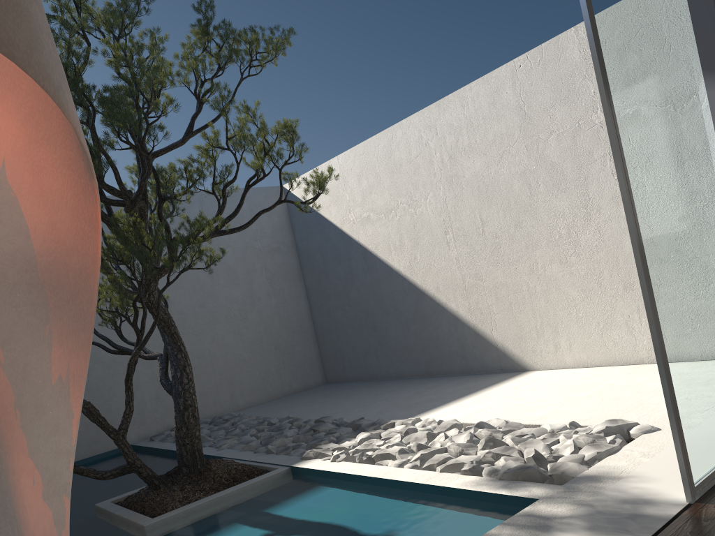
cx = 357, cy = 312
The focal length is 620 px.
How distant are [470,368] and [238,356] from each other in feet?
9.67

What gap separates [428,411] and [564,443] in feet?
6.12

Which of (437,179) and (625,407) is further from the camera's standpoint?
(437,179)

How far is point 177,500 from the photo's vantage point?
3.84m

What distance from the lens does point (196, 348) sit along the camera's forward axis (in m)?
7.35

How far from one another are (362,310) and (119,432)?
4.11 m

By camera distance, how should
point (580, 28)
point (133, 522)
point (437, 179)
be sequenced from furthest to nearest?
point (437, 179), point (580, 28), point (133, 522)

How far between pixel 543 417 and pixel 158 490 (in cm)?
252

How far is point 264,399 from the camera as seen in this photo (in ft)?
25.7

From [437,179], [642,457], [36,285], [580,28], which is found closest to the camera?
[36,285]

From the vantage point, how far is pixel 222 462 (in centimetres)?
431

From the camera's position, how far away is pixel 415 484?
3.19 m

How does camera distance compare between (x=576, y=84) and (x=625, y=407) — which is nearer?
(x=625, y=407)

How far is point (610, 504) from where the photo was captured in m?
2.38

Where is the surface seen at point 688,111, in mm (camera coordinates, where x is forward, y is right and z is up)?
(2663, 1426, 869)

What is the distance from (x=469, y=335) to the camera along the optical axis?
631cm

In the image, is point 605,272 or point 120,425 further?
point 605,272

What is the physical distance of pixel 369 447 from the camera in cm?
404

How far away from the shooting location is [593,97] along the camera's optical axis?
193 inches

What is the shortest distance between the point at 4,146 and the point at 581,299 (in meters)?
5.40

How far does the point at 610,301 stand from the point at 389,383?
2.76 meters

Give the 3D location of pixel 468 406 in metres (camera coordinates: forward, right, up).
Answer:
(4.81, 0.87, -0.73)

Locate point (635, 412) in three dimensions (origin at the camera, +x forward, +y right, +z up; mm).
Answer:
(3597, 1616, -583)
